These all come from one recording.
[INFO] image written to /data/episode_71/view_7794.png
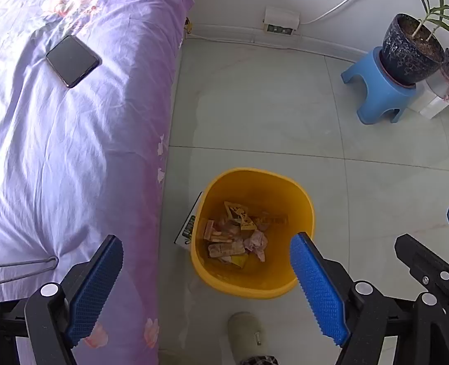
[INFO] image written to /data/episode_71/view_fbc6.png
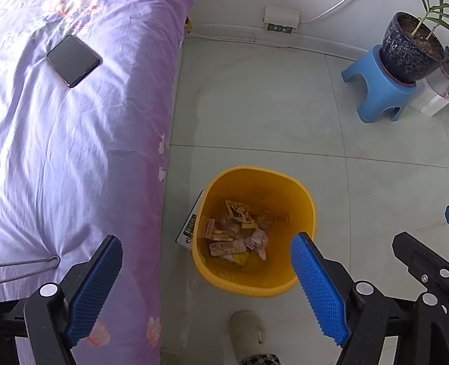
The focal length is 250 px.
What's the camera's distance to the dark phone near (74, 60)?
approx. 37.5 cm
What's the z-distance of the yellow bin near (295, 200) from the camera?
approx. 49.1 cm
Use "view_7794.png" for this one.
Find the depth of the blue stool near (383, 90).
approx. 77.9 cm
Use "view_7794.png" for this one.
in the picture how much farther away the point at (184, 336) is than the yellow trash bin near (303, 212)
approx. 21.8 cm
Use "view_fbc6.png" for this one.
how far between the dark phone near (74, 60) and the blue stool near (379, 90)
approx. 98.8 cm
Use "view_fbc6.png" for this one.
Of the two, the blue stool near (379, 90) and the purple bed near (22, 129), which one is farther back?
the blue stool
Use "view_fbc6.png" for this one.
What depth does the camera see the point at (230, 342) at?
approx. 69.1 cm
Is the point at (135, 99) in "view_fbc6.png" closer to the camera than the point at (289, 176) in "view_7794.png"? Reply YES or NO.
YES
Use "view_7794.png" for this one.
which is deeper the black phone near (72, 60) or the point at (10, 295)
the black phone near (72, 60)
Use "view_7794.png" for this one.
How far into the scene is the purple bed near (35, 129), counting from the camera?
approx. 33.2 cm
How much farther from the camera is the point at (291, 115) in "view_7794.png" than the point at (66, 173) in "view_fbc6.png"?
60.9 cm
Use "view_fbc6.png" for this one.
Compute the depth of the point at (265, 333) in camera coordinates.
approx. 68.0 cm
